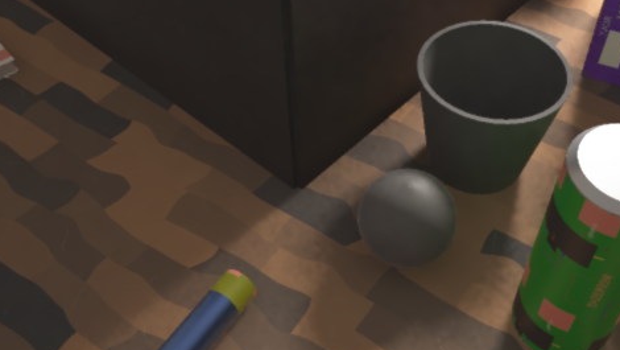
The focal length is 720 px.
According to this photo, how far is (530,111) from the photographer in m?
0.45

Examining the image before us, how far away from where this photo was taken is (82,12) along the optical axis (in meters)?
0.53

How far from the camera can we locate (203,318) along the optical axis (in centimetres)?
37.8

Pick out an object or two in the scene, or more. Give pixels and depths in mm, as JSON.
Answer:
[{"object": "ball", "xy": [406, 218], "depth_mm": 378}, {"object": "cup", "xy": [490, 89], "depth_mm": 469}]

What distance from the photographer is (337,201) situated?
0.45 m

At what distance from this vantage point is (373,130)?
0.49m

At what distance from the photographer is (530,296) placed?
35.6 cm
